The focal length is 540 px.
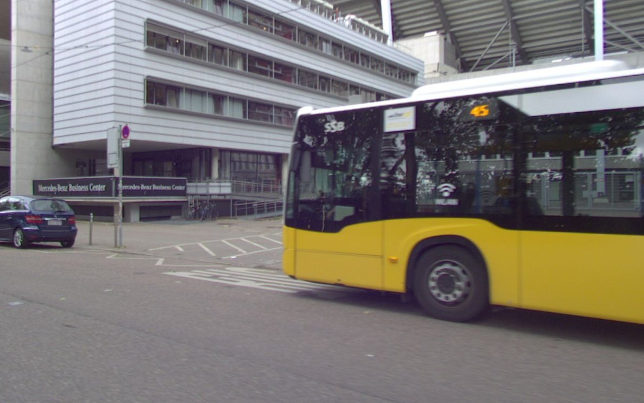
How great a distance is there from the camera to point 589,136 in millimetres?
8283

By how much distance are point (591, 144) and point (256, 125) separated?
2748 centimetres

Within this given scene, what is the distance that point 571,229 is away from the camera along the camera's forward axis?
636cm

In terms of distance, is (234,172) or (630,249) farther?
(234,172)

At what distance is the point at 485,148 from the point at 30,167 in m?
28.3

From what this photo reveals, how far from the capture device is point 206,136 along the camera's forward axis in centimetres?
3052

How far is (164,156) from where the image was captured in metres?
33.9

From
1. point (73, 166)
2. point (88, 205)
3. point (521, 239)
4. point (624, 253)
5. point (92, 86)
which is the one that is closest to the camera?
point (624, 253)

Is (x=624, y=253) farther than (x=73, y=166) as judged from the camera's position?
No

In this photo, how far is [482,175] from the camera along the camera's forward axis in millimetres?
7447

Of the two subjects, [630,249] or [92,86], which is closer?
[630,249]

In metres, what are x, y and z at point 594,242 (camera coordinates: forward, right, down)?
(6.18, 2.81, 0.41)

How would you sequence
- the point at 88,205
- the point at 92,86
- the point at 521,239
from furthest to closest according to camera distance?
the point at 88,205, the point at 92,86, the point at 521,239

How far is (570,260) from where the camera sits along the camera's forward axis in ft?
20.8

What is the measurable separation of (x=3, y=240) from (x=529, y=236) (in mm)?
14722

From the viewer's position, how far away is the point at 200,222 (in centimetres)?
2816

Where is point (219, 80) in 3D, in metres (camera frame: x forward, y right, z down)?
(31.46, -6.17, -7.06)

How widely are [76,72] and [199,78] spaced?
22.2 feet

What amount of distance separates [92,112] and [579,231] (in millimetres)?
25065

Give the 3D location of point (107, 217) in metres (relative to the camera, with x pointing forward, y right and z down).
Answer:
(28.16, -11.75, 0.86)

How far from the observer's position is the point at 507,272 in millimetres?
6627

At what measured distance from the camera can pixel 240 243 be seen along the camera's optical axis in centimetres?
1724

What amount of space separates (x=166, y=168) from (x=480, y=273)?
2898cm
